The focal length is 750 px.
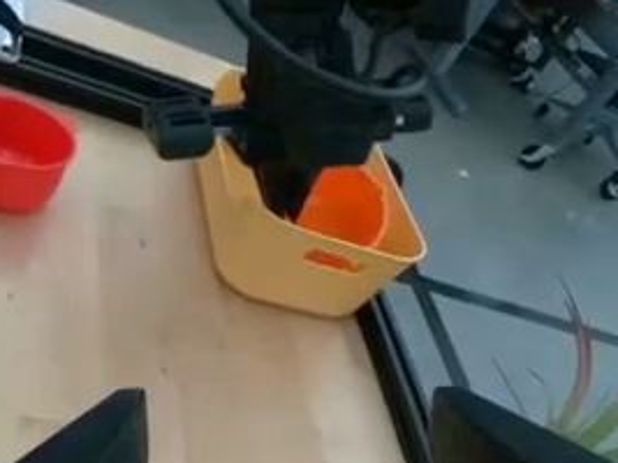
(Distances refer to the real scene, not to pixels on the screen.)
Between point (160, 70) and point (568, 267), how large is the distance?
2671 millimetres

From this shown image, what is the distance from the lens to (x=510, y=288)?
2719 mm

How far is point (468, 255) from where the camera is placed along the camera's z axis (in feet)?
8.992

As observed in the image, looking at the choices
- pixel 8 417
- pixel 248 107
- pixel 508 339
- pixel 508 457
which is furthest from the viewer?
pixel 508 339

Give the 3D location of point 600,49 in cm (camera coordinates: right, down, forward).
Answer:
(137.3, -85.8, 385.4)

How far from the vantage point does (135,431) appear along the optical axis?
0.088 m

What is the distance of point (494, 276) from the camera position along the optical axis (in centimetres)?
272.0

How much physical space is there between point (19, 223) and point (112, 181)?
3.82 inches

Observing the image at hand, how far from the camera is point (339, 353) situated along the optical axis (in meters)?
0.534

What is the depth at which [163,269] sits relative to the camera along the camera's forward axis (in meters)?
0.503

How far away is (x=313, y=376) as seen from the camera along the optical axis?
0.503 m

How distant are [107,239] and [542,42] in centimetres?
393.3

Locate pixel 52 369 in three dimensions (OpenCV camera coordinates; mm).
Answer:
(-141, 75, 392)

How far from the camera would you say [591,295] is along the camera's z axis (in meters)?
3.013

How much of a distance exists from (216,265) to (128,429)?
1.445 ft

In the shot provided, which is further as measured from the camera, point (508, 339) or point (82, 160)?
point (508, 339)

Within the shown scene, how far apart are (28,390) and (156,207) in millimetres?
208

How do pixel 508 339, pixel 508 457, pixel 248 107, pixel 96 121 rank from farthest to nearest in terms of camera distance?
1. pixel 508 339
2. pixel 96 121
3. pixel 248 107
4. pixel 508 457

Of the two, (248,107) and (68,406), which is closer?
(68,406)

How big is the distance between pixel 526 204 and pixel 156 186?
9.811 ft

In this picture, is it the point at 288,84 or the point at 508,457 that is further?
the point at 288,84

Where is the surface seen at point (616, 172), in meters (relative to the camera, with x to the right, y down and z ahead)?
(1.536, -0.287, 4.041)

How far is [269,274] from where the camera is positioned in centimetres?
50.7
